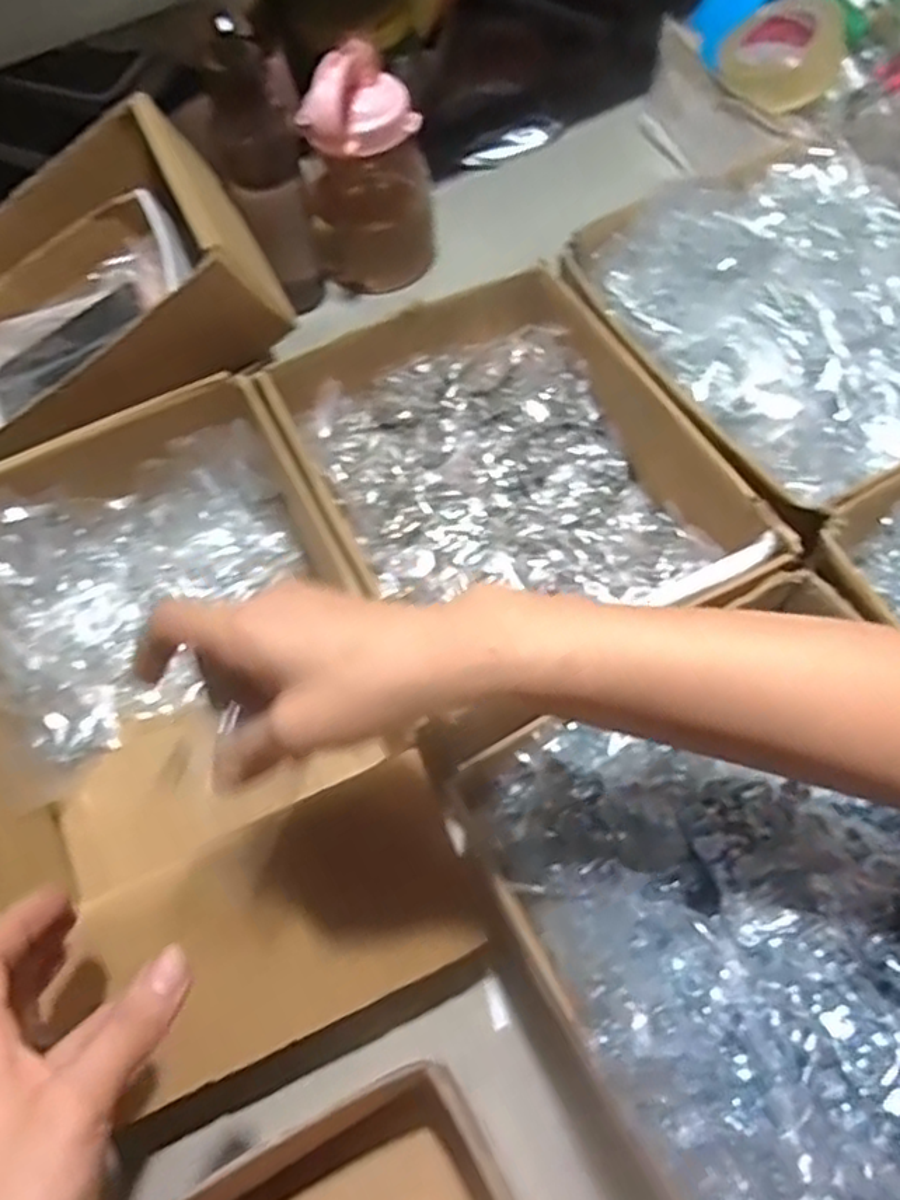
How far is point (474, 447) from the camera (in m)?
0.560
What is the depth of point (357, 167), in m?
0.711
